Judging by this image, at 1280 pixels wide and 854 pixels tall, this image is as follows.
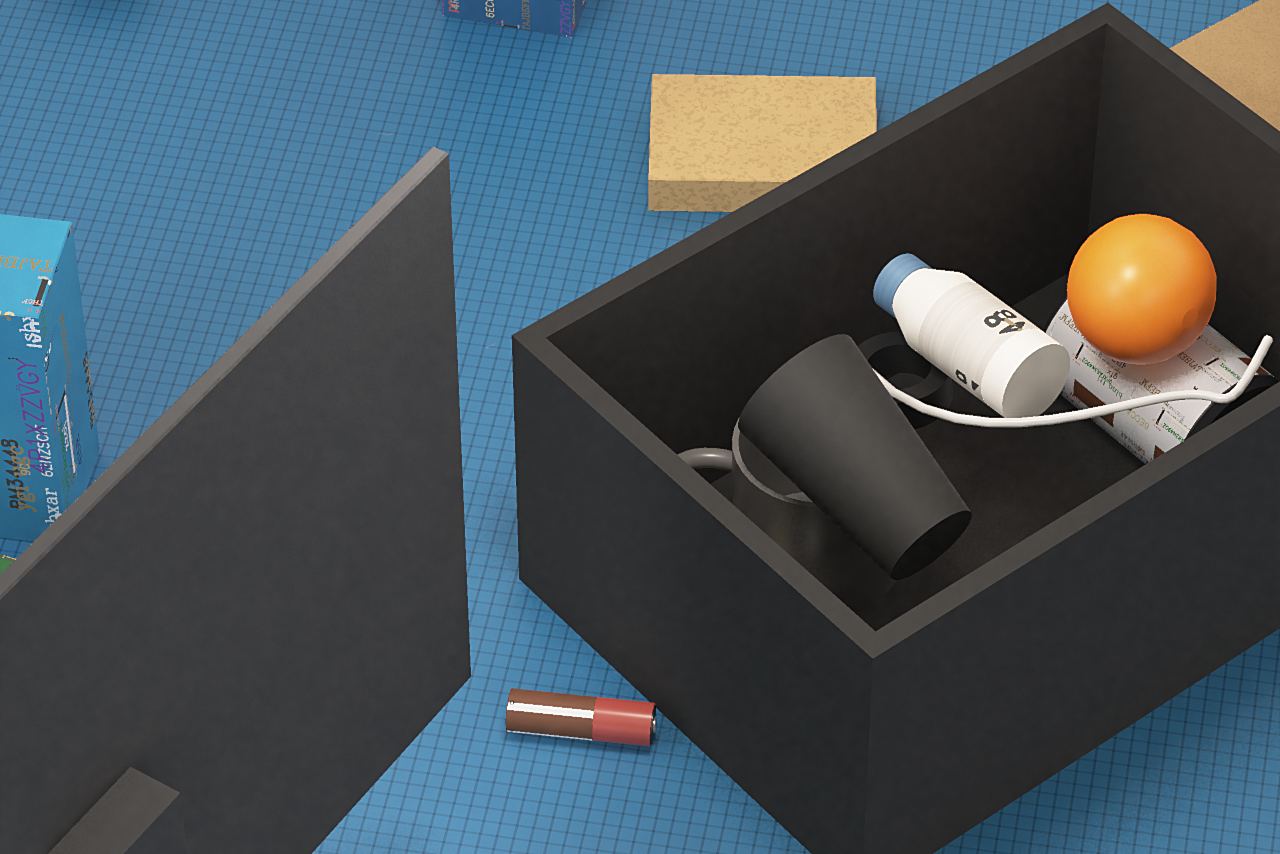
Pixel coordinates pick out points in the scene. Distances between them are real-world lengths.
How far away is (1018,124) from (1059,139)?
0.041 metres

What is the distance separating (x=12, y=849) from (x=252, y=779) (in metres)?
0.180

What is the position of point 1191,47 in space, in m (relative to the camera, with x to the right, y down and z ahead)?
(0.300, -0.207, 2.597)

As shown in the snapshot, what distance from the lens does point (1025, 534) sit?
7.800ft

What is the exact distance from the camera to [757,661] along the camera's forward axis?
219.1cm

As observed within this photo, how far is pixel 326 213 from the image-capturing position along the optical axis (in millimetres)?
2546

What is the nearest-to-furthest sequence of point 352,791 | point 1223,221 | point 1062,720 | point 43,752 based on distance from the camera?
1. point 43,752
2. point 352,791
3. point 1062,720
4. point 1223,221

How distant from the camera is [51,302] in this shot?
2.286 m

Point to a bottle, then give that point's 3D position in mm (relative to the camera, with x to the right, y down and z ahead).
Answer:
[973,337], at (159, -43, 2269)

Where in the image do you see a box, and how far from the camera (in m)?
(747,134), 2.553 m

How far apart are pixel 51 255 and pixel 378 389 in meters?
0.371

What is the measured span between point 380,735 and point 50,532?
0.350 metres

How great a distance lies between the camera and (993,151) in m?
2.394

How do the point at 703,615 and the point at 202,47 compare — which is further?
the point at 202,47

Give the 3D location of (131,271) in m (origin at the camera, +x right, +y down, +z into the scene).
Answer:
(-0.268, -0.082, 2.515)

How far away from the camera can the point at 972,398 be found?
8.018 ft

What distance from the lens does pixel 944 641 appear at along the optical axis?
2.130 meters

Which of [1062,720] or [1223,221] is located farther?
[1223,221]

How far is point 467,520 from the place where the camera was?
238.9 cm
